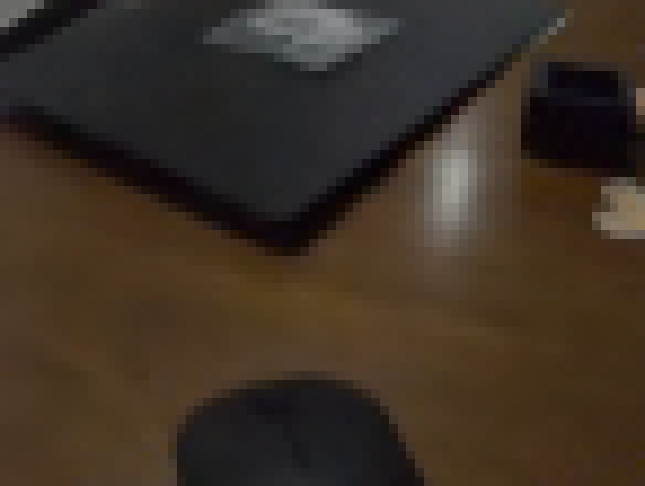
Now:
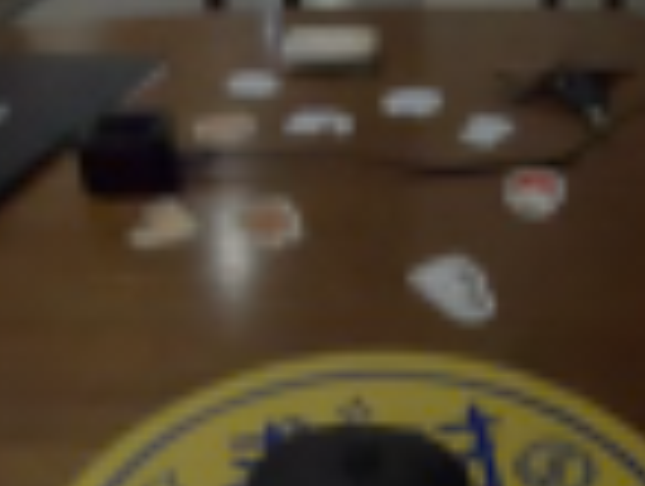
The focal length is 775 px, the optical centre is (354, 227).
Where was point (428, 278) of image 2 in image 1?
out of view
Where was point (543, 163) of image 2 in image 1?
out of view
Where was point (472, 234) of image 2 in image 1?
out of view
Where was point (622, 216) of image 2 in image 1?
out of view
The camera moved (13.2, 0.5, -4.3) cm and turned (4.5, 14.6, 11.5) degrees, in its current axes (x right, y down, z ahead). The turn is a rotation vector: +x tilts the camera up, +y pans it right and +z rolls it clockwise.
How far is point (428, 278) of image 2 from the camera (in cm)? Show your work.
Same point in image 1: out of view, so can't triangulate
Depth ≈ 34.7 cm
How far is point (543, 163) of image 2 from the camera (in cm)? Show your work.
Same point in image 1: out of view, so can't triangulate
Depth ≈ 43.5 cm
